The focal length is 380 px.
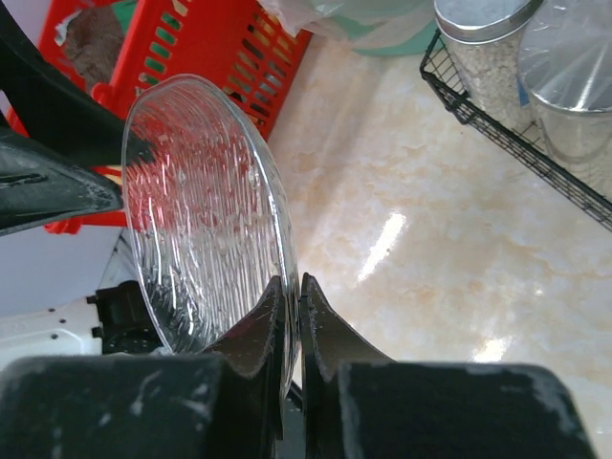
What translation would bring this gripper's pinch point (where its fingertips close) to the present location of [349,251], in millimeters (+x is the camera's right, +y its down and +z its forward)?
(54, 1, 288)

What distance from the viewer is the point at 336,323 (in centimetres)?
9.6

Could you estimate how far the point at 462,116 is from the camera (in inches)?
14.56

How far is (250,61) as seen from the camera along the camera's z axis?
1.539 ft

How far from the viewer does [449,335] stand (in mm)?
354

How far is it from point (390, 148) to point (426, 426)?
1.375 ft

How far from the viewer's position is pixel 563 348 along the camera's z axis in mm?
299

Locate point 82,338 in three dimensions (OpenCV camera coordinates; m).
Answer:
(-0.263, 0.125, 0.437)

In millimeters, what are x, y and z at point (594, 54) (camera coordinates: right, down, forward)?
(120, -74, 154)

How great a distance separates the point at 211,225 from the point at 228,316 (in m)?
0.046

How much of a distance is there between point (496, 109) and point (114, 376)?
0.313 m

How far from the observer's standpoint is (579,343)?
29.3cm

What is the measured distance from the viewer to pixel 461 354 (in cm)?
34.5

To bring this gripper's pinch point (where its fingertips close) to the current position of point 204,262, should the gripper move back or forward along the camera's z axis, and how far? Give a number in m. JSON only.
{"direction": "forward", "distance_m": 0.048}

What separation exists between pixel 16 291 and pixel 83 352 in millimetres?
368

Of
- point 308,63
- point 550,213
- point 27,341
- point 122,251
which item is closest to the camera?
point 550,213

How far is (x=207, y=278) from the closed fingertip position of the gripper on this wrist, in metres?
0.067

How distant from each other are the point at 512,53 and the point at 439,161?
0.181 metres

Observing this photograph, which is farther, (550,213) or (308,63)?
(308,63)

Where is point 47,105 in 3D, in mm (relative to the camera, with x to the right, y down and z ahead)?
(-151, -74, 217)

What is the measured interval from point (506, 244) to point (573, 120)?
0.628ft

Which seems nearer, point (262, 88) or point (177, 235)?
point (177, 235)

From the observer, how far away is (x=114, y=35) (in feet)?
1.611

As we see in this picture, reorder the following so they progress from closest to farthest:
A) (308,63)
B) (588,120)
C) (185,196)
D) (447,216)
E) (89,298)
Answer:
(588,120), (185,196), (447,216), (89,298), (308,63)

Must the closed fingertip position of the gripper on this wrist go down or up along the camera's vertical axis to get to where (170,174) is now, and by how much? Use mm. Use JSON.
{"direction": "up", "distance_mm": 51}

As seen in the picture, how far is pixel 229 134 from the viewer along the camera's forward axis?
0.164m

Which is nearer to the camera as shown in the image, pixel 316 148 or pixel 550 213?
pixel 550 213
